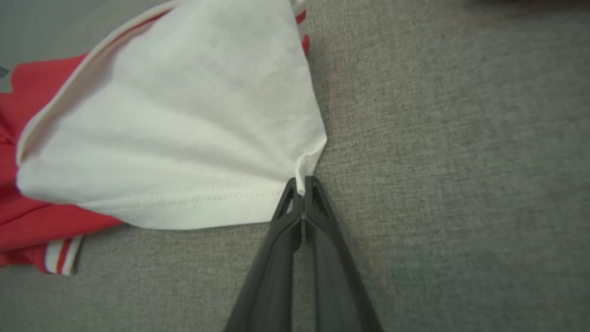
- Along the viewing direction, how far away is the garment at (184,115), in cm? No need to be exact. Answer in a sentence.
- The range from the camera to the garment at (184,115) is 11 centimetres.
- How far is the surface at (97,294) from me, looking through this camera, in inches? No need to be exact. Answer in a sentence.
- In this image, the depth of the surface at (97,294) is roughly 4 inches.
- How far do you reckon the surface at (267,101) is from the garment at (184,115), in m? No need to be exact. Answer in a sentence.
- The distance of the surface at (267,101) from the garment at (184,115) is about 0.05 metres.
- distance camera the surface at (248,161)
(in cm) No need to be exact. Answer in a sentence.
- The surface at (248,161) lies at roughly 10 centimetres from the camera.
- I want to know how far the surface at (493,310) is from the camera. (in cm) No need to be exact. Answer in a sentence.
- Looking through the camera, the surface at (493,310) is about 6 centimetres away.
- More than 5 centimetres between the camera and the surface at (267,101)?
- Yes
